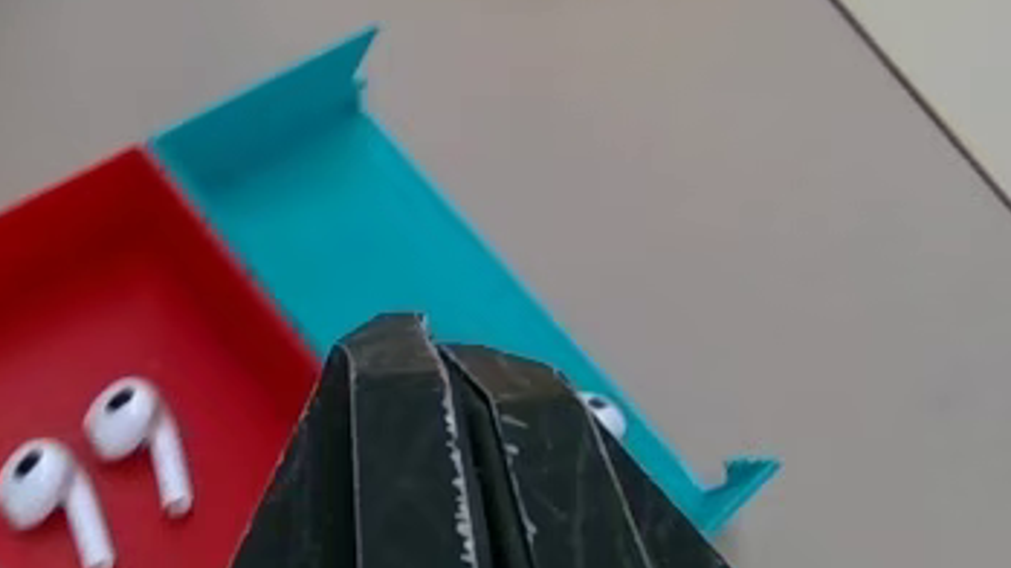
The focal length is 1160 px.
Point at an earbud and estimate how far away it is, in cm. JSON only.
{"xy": [42, 479], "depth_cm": 23.3}
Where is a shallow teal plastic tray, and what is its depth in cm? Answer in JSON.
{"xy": [320, 204], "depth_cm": 29.8}
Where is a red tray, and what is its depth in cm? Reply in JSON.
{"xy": [99, 282], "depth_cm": 26.8}
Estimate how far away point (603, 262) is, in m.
0.311
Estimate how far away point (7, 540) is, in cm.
23.7
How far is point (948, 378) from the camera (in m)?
0.318
